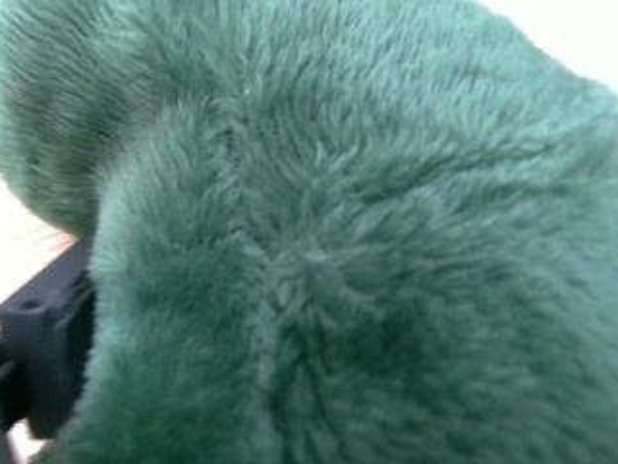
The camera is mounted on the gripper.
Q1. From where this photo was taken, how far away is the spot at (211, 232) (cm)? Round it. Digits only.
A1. 6

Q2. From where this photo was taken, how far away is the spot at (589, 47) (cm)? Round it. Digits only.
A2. 14

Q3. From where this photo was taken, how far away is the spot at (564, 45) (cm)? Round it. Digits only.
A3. 14

